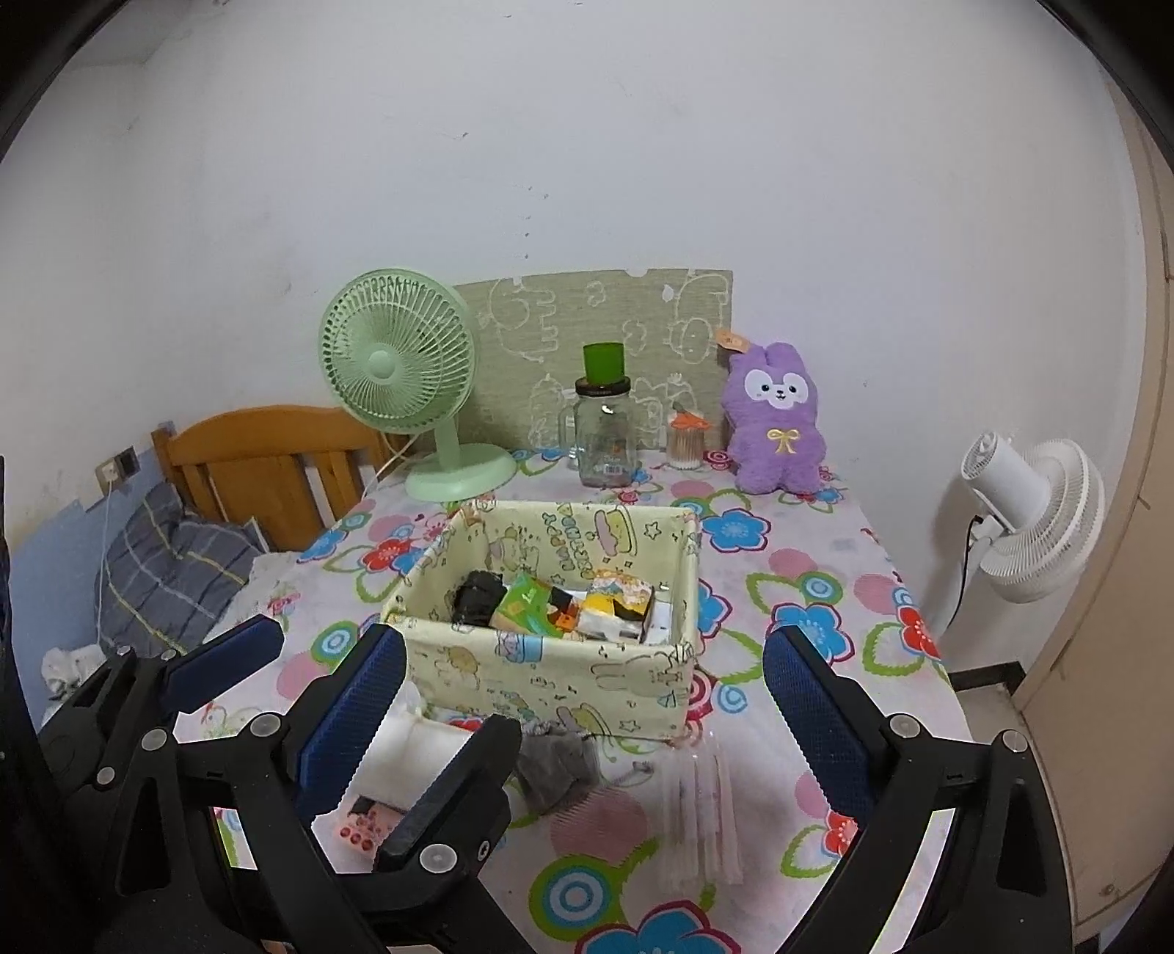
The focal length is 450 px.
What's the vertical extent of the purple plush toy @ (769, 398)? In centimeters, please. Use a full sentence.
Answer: In this pose, the height of the purple plush toy @ (769, 398) is 15.5 cm.
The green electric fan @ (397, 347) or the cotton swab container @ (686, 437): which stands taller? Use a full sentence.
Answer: Of the green electric fan @ (397, 347) and the cotton swab container @ (686, 437), the green electric fan is taller.
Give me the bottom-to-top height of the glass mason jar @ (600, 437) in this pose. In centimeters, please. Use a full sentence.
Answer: The glass mason jar @ (600, 437) rises 12.6 cm from the table.
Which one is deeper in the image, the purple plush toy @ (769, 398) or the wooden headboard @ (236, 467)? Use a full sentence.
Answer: Depth comparison of the wooden headboard @ (236, 467) and the purple plush toy @ (769, 398): the farther is the wooden headboard.
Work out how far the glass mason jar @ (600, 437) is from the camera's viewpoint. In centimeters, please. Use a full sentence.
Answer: Measured from the camera, the glass mason jar @ (600, 437) is 57.7 cm away.
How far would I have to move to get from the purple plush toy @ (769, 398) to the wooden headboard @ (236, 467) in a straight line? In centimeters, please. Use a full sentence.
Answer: The segment joining the purple plush toy @ (769, 398) and the wooden headboard @ (236, 467) has a length of 114.5 cm.
